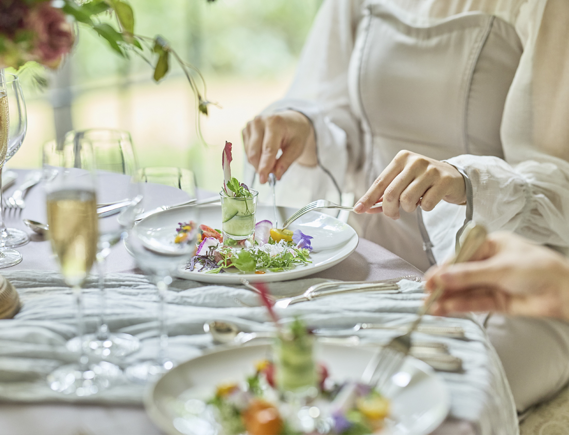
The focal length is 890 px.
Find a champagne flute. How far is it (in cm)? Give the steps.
Location: (76, 268)
Edge pixels: (82, 154), (83, 395)
Span in pixels = sqrt((83 - 82)^2 + (395 - 154)^2) = 241 px
True span ≈ 21.7 cm
Distance = focal length * true span / span in pixels = 890 * 21.7 / 241 = 80.1 cm
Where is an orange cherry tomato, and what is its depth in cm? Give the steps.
Location: (262, 418)
Edge pixels: (245, 410), (281, 429)
Span in pixels = sqrt((281 - 245)^2 + (429 - 410)^2) = 41 px
True span ≈ 3.3 cm
Distance = focal length * true span / span in pixels = 890 * 3.3 / 41 = 71.6 cm
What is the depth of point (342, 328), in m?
0.904
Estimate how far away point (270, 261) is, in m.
1.072
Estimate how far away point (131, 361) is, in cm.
84.1
